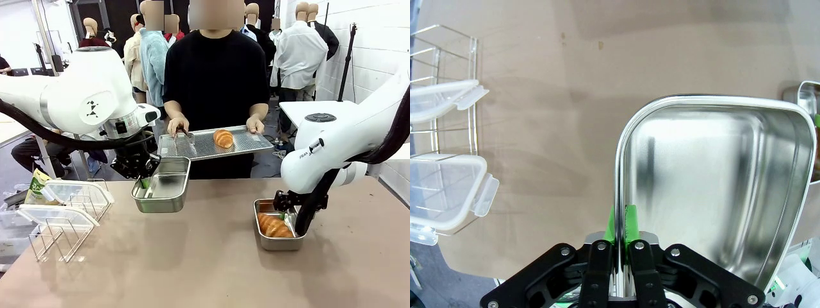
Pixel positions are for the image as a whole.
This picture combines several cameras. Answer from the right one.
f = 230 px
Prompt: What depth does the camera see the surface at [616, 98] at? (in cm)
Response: around 33.0 centimeters

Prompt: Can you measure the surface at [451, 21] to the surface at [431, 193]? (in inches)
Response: around 12.7 inches

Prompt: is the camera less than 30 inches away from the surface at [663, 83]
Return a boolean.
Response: true

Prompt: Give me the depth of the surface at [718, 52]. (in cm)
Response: around 32.1 centimeters

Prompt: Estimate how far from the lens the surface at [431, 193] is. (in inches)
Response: around 13.5 inches

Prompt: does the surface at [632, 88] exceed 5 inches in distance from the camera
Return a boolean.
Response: true

